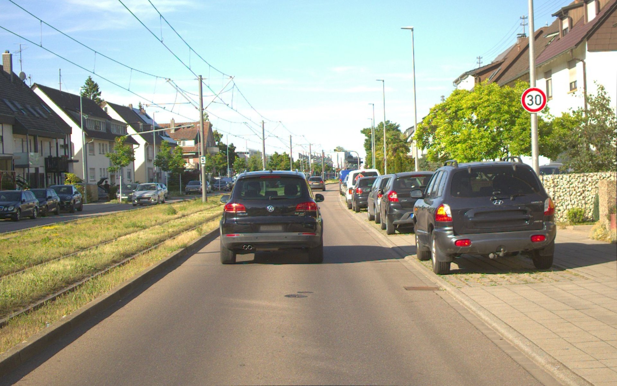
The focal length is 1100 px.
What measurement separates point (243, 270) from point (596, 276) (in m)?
5.99

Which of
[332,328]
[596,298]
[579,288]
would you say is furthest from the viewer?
[579,288]

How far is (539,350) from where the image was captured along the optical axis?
9.92m

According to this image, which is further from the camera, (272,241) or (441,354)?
(272,241)

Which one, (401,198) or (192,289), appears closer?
(192,289)

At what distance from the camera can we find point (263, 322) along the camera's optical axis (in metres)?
12.0

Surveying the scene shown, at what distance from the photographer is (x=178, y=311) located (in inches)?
506

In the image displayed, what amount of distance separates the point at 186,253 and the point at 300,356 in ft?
38.0

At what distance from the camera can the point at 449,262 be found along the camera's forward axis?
16329 millimetres

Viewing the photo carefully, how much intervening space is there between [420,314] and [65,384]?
211 inches

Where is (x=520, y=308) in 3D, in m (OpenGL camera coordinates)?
(2.46, -1.37, -12.68)

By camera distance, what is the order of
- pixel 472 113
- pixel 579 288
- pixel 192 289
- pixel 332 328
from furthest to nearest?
pixel 472 113 → pixel 192 289 → pixel 579 288 → pixel 332 328

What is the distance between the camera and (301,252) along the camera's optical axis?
63.2 feet

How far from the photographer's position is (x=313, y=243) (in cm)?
1872

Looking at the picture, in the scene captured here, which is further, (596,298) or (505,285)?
(505,285)

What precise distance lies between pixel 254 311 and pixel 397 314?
5.55 feet

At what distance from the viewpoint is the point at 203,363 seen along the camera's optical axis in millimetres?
9336

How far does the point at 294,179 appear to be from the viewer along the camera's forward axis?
1894 cm

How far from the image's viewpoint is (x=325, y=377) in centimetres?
869

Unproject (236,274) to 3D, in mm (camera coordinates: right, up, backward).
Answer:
(-1144, -1380, -17950)

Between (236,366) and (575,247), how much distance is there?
41.3 ft

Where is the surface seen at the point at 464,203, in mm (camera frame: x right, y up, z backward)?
(2295, -206, -16027)

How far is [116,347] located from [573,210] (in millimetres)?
17499
